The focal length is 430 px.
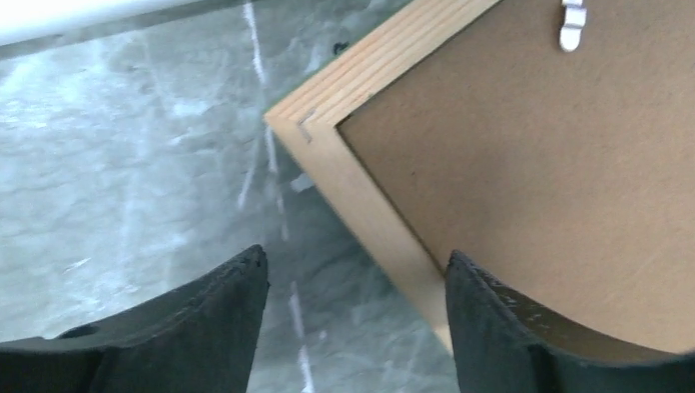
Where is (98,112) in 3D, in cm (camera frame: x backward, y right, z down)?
(-13.7, -7.6, -2.6)

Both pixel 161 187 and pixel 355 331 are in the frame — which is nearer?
pixel 161 187

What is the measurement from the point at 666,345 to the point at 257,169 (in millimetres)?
195

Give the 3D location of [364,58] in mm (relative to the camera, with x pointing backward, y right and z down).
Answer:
(-128, 5, -41)

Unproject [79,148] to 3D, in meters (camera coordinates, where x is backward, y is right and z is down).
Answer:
(-0.138, -0.083, -0.015)

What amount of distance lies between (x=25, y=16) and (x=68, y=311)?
0.09m

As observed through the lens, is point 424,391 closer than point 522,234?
No

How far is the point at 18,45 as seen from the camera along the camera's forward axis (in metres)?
0.13

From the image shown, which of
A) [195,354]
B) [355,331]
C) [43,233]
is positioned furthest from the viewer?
[355,331]

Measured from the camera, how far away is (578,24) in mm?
137

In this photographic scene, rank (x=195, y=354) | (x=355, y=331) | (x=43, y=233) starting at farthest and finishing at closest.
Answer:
(x=355, y=331) > (x=43, y=233) > (x=195, y=354)

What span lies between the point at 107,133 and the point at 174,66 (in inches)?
1.17

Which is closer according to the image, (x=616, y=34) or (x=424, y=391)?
(x=616, y=34)

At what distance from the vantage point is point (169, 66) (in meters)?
0.14

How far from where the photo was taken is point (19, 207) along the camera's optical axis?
5.50 inches

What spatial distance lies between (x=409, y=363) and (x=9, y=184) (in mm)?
154

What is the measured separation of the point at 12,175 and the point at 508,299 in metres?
0.15

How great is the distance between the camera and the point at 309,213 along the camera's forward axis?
155 millimetres

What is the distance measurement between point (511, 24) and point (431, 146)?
4.8 cm

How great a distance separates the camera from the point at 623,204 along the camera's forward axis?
0.16 meters

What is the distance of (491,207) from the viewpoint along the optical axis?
0.504ft

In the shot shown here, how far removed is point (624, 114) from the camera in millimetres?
153

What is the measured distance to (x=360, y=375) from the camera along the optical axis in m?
0.17
